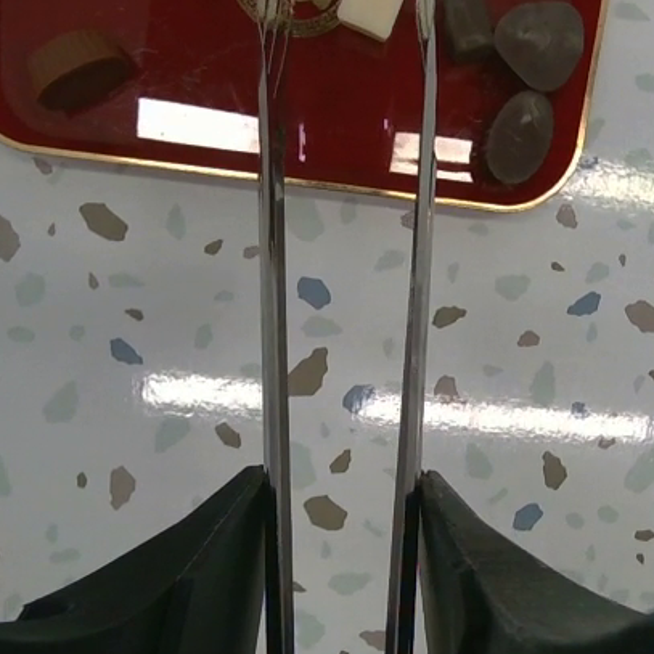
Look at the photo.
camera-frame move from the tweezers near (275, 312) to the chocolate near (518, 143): 99 mm to the right, 63 mm up and 29 mm back
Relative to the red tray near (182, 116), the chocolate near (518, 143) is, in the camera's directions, 134 mm to the right, 15 mm down and 9 mm back.
